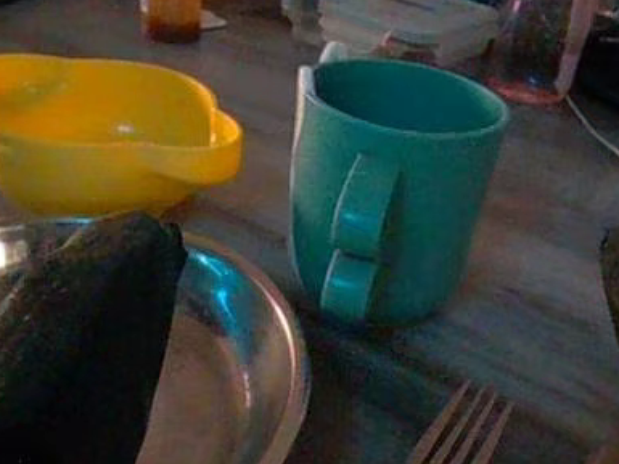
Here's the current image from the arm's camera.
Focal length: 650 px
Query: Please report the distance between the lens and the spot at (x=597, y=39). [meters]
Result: I'd say 0.518 meters.
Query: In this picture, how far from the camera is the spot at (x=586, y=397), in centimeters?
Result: Looks like 23.2 centimeters.
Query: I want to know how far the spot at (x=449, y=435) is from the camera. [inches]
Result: Approximately 8.3 inches.
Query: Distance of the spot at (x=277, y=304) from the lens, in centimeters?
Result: Its depth is about 22.0 centimeters.
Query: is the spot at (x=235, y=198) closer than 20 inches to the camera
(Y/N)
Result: Y.
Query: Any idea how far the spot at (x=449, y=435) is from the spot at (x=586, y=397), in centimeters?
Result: That's roughly 6.0 centimeters.
